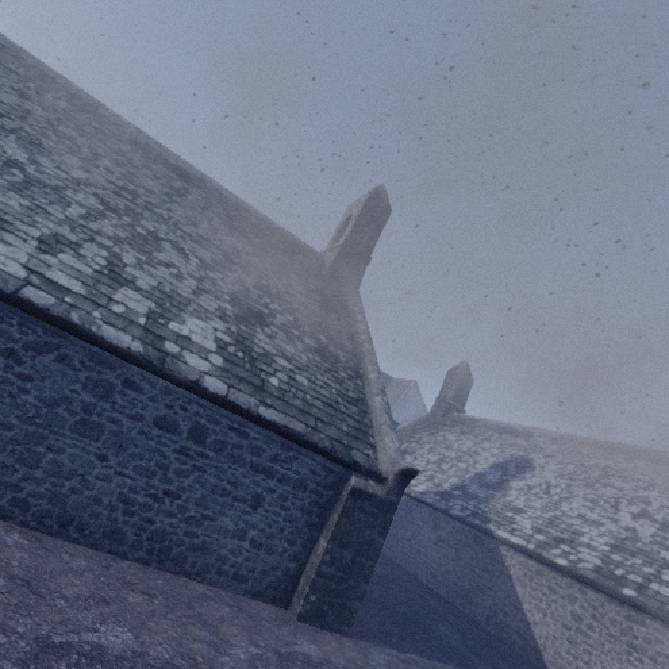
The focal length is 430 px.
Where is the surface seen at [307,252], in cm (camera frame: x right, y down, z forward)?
(-97, -299, 1532)

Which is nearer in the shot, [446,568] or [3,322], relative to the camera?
[3,322]

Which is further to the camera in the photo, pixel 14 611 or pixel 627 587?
pixel 627 587

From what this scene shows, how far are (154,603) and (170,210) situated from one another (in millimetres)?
8609

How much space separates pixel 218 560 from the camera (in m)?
7.82

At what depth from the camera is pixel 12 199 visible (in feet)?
25.2

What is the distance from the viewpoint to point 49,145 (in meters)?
9.52

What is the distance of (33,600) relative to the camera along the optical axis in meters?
5.05

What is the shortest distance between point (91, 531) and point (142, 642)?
2.35 metres

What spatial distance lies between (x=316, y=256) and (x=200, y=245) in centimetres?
558

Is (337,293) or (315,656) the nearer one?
(315,656)

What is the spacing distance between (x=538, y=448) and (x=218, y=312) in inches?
771

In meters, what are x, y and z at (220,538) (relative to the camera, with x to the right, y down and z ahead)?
(-1.99, 3.55, 7.85)

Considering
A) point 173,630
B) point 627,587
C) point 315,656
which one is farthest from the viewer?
point 627,587

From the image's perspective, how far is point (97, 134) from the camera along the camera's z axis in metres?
11.5

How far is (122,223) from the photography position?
931 centimetres

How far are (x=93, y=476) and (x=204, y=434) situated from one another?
1.75m

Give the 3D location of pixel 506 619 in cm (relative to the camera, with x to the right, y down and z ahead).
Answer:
(568, 937, 1487)

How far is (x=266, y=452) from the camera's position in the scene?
27.1 ft

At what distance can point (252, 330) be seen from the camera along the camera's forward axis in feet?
32.0

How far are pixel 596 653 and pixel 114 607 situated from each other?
13211 millimetres

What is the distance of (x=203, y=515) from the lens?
25.4 ft

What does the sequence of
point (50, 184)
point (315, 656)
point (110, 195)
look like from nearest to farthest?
point (315, 656)
point (50, 184)
point (110, 195)
